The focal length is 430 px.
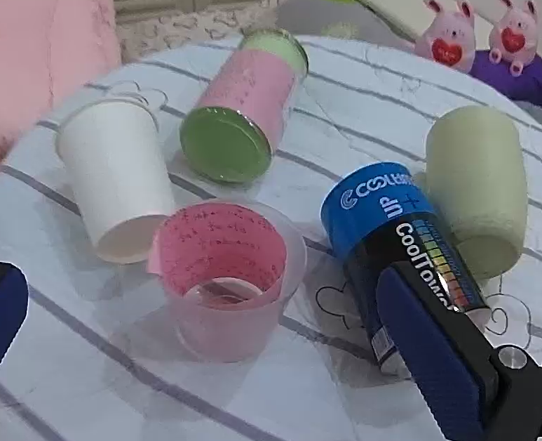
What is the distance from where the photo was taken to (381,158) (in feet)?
1.134

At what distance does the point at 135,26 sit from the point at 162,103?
1.215 m

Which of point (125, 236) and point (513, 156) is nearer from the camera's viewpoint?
point (125, 236)

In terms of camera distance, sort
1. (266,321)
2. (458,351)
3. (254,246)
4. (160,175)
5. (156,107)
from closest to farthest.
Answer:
1. (458,351)
2. (266,321)
3. (254,246)
4. (160,175)
5. (156,107)

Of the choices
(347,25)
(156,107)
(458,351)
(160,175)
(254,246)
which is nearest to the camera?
(458,351)

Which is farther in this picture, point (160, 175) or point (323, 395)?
point (160, 175)

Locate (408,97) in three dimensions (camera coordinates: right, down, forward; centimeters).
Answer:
(14.2, -11.8, 40.9)

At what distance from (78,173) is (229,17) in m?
1.390

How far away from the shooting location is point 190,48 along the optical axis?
1.418 feet

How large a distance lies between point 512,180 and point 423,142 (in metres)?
0.123

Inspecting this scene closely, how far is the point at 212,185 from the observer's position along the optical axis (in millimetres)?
308

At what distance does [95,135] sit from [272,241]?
0.401 feet

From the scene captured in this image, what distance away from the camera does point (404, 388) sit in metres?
0.220

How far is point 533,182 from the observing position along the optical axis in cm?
34.1

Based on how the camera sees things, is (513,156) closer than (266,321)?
No

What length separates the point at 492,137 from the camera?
265 mm

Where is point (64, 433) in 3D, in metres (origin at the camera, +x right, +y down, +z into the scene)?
(-0.095, 0.112, 0.180)

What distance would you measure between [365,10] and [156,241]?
1243 millimetres

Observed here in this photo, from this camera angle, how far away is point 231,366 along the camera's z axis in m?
0.222

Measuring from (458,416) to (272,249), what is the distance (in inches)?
5.80

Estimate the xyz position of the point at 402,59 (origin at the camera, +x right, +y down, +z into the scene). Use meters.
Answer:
(0.158, -0.179, 0.463)

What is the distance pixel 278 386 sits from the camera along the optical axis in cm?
21.7

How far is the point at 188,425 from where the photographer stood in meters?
0.197
